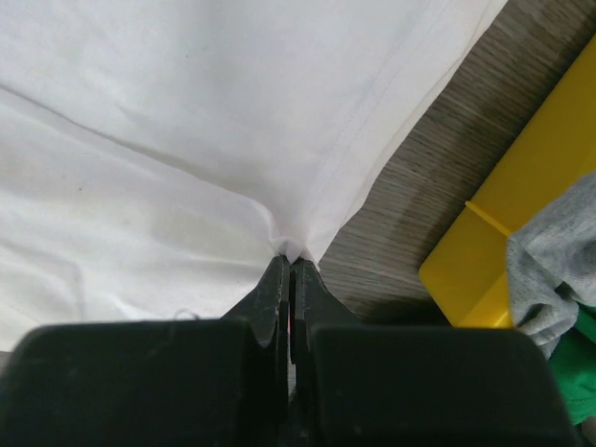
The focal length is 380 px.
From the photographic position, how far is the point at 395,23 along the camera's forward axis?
135 mm

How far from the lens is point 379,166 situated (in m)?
0.165

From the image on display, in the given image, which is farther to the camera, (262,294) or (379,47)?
(379,47)

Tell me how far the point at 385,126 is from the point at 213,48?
7.2 cm

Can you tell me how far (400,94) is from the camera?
0.147 m

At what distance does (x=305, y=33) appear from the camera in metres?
0.130

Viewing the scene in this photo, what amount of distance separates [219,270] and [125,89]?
0.079 m

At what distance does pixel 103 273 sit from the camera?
15.7cm

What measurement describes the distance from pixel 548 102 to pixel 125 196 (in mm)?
184

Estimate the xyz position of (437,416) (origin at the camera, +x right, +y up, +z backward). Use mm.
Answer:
(11, -15, -30)

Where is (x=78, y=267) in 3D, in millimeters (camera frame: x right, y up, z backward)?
(-90, -18, -154)

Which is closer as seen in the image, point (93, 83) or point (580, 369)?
point (93, 83)

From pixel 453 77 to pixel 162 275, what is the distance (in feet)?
0.486

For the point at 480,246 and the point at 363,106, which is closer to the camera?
the point at 363,106

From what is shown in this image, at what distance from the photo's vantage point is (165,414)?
0.030 meters

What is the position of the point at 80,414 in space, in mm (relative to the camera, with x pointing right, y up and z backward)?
(-17, -15, -30)

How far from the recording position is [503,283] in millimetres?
144

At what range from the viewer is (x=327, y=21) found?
12.9 centimetres

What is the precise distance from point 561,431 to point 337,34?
0.436ft

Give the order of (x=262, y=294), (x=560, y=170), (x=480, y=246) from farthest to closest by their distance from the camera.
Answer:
(x=480, y=246) > (x=560, y=170) > (x=262, y=294)

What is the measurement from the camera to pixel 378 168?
0.544 feet

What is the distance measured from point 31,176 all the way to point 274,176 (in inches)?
3.45

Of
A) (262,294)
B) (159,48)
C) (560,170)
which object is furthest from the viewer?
(560,170)
